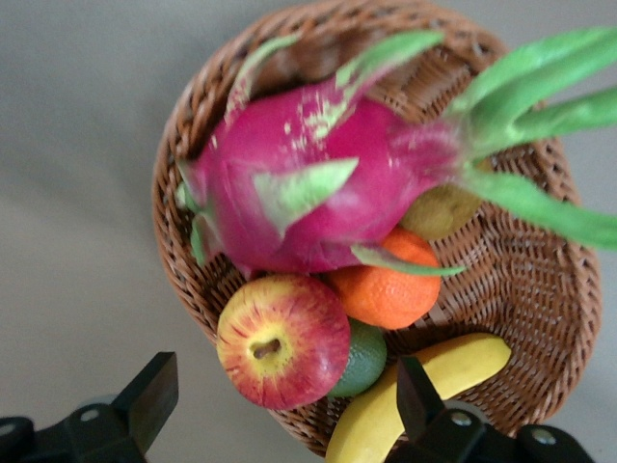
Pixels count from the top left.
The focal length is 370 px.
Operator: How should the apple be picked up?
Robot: Grip its sides gently to avoid bruising
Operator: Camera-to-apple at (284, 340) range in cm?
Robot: 18.6 cm.
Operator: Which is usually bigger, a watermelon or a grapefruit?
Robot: A watermelon is usually much bigger than a grapefruit.
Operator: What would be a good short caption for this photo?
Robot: Assorted fruit in a wicker basket
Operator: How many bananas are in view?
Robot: One banana
